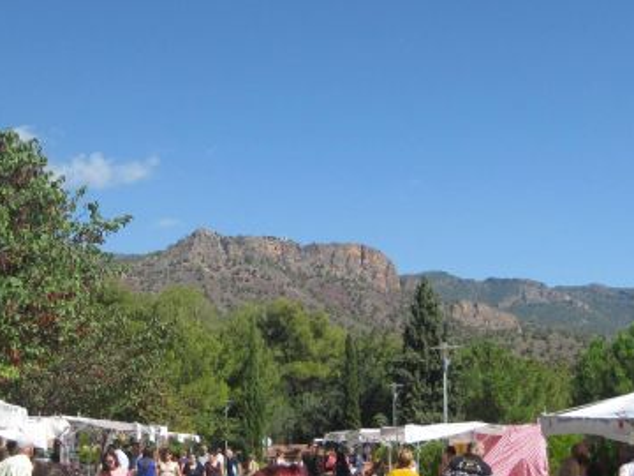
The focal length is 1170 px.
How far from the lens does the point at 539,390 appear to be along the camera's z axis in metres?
73.4

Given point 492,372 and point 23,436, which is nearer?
point 23,436

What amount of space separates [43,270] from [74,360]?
55.2 ft

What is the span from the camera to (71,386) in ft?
134

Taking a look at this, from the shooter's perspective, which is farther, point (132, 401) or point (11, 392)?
point (132, 401)

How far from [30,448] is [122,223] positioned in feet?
58.5

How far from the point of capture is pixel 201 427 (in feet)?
253

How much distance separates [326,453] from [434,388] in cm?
2821

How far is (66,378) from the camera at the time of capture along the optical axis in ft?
132

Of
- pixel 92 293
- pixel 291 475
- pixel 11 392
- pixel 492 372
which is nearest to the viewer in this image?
pixel 291 475

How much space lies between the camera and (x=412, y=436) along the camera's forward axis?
26.6 metres

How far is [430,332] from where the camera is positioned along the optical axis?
77.8 metres

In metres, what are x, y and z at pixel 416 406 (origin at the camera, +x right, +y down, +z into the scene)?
(6.41, 10.89, 76.49)

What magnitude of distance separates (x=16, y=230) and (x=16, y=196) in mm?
1874

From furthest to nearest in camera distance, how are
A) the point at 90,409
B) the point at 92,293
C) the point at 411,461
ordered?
the point at 90,409 > the point at 92,293 > the point at 411,461

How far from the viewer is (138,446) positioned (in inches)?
1664

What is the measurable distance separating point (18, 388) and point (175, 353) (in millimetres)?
33873

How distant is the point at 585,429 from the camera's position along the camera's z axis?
16324 millimetres

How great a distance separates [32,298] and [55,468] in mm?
17977

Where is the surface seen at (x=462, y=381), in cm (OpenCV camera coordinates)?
(950, 942, 7768)

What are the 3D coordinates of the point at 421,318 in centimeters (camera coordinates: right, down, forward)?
(689, 530, 7808)

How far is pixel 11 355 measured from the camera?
77.6 ft
